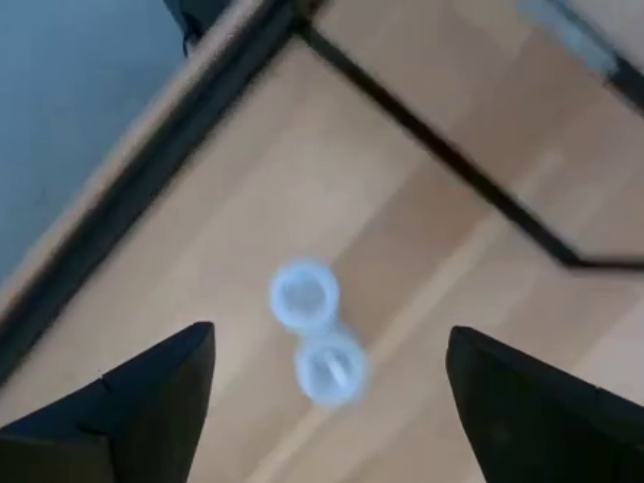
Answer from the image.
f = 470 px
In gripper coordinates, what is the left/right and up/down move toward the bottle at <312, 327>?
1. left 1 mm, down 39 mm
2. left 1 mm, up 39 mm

1. left 1 mm, down 39 mm

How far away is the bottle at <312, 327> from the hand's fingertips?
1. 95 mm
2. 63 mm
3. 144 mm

1. 95 mm

